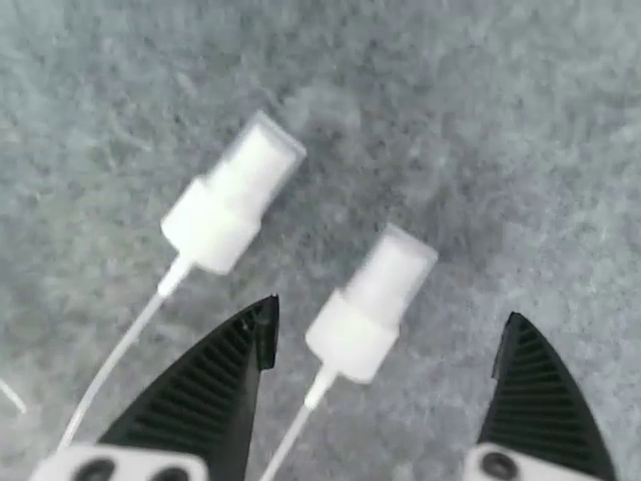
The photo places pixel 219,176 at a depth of 12.0 cm.
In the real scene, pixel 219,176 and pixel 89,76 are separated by 5.5 cm, point to point.
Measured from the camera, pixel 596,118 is 12.8 cm away.
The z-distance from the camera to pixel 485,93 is 12.9 cm.
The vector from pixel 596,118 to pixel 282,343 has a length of 11.6 cm.
